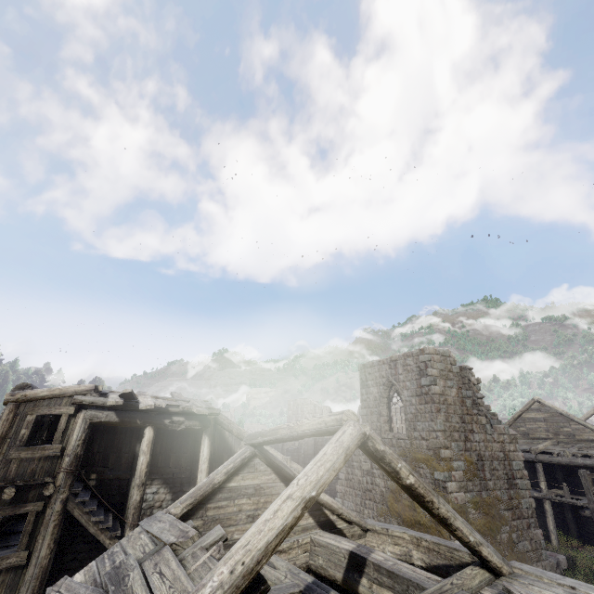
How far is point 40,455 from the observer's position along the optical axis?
32.0 ft

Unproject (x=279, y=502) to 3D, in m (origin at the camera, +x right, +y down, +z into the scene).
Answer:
(-0.25, 3.01, 4.36)

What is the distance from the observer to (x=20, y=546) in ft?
29.0

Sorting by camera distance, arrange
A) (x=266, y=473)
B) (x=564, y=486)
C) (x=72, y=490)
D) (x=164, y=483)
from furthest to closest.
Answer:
(x=564, y=486), (x=164, y=483), (x=72, y=490), (x=266, y=473)

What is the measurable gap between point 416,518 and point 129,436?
45.2 ft

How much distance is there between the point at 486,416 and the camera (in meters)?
17.6

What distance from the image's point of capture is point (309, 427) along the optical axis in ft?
21.9

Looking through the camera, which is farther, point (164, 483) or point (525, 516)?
point (525, 516)

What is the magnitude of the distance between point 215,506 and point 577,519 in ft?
83.1

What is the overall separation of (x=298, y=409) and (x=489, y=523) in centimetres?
4060

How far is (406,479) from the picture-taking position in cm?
586

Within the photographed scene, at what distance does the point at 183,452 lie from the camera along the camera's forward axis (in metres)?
13.6

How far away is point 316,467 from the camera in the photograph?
4.85 m

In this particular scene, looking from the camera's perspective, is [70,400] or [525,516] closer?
[70,400]

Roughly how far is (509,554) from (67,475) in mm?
18277

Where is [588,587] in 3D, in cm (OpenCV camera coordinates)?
(592, 588, 602)

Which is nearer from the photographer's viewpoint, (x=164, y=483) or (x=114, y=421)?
(x=114, y=421)

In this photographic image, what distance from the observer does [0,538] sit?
41.7ft

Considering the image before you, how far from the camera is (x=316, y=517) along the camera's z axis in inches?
372

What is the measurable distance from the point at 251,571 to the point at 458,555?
7.14m

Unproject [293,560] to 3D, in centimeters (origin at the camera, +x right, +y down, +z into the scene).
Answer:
(-9, 746, 842)

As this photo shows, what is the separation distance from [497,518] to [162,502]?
1501 centimetres

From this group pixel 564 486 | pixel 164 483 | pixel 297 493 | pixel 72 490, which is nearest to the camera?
pixel 297 493
